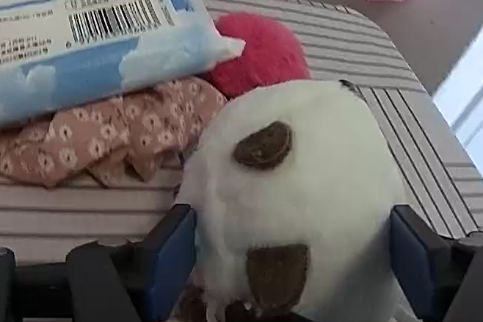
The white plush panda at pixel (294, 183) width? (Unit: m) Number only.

0.062

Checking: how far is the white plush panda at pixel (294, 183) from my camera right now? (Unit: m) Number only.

0.144

